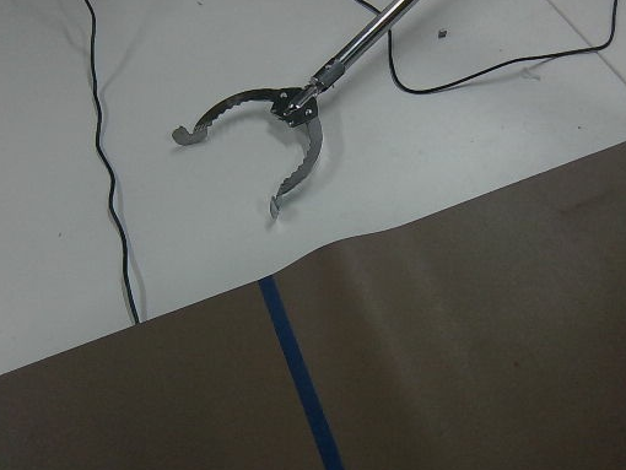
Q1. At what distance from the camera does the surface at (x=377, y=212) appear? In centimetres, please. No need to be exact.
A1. 52

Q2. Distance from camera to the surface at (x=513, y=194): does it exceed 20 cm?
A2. Yes

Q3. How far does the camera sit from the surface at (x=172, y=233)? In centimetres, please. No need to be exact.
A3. 53

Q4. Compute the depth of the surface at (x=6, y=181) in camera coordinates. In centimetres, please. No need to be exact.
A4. 59

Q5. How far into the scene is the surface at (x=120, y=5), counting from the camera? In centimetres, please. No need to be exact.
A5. 72

